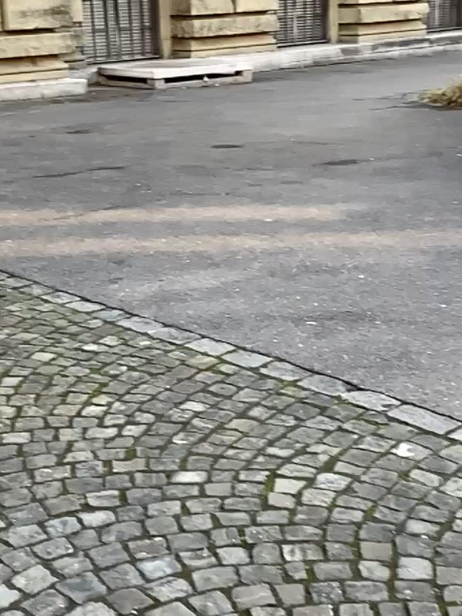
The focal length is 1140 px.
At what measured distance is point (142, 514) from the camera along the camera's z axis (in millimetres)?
2834

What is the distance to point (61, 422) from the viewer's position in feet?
11.2

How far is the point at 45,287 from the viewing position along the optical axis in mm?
4777

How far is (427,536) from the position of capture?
2684mm

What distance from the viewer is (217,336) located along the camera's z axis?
4133mm

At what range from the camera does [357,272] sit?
497 cm

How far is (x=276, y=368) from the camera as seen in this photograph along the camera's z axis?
3.80m

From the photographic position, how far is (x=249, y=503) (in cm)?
287

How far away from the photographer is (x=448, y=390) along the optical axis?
356cm
